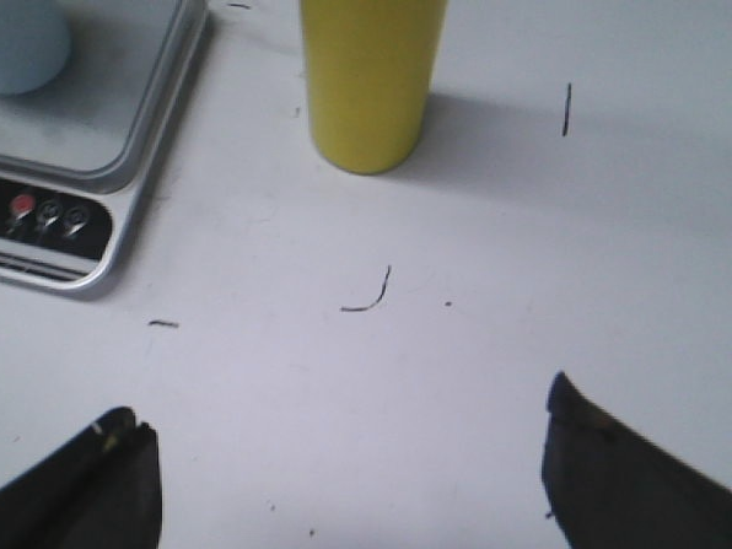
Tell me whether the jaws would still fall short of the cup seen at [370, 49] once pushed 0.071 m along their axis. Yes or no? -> yes
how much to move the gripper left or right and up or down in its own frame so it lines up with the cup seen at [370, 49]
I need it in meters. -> 0.010 m right / 0.072 m up
